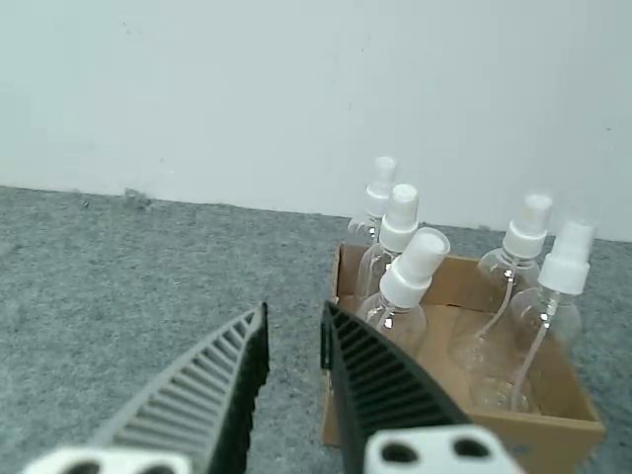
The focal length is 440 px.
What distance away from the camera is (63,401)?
0.942 ft

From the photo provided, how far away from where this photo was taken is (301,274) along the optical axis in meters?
0.406

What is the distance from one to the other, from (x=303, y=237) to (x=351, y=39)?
19.0 centimetres

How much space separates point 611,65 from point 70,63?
498mm

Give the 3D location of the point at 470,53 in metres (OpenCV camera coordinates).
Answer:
(0.140, -0.168, 0.403)

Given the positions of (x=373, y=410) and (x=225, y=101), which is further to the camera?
(x=225, y=101)

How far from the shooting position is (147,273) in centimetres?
39.2

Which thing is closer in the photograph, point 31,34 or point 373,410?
point 373,410

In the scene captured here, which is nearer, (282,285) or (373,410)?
(373,410)

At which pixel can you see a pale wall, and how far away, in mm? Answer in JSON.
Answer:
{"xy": [296, 89], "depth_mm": 429}

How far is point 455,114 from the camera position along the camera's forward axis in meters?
0.435

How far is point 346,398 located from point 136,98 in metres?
0.423

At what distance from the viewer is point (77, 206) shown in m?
0.468

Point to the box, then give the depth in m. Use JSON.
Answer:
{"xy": [537, 438], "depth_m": 0.250}

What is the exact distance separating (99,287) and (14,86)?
0.232 meters

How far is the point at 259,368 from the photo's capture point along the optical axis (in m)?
0.118

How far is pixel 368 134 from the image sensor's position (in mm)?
454

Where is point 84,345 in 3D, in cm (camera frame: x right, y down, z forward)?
(-16.7, 7.6, 32.5)

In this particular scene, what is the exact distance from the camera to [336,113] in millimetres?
442
